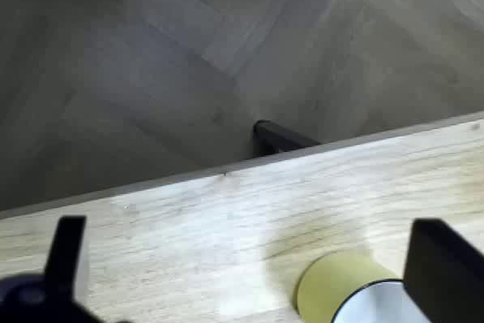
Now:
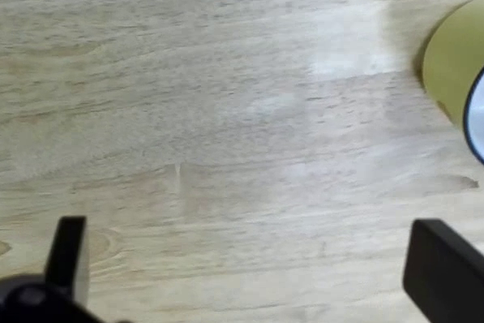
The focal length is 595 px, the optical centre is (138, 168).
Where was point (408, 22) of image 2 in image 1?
[282, 273]
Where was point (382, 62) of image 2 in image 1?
[269, 302]
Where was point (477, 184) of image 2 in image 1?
out of view
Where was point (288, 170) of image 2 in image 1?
out of view
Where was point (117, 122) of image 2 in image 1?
out of view
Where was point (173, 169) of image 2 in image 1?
out of view
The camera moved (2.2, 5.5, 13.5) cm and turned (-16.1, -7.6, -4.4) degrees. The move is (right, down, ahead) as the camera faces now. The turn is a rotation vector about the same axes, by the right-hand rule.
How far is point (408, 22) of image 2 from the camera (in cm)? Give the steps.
In image 1: (282, 273)
Lens distortion: small
With the camera's turn undone = (282, 273) rotated by (16.1, 7.6, 4.4) degrees = (364, 119)
Disparity in y = 119 − 22 = 97 px
Pixels from centre = 119 − 168 = -49 px
Depth = (focal length × move down − pixels from centre × move ahead) / disparity = (595 × 5.5 − (-49) × 13.5) / 97 = (3272.5 − (-661.5)) / 97 = 3934 / 97 = 40.6 cm
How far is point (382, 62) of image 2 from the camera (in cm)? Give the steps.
In image 1: (269, 302)
Lens distortion: small
With the camera's turn undone = (269, 302) rotated by (16.1, 7.6, 4.4) degrees = (346, 147)
Disparity in y = 147 − 62 = 85 px
Pixels from centre = 147 − 168 = -21 px
Depth = (focal length × move down − pixels from centre × move ahead) / disparity = (595 × 5.5 − (-21) × 13.5) / 85 = (3272.5 − (-283.5)) / 85 = 3556 / 85 = 41.8 cm
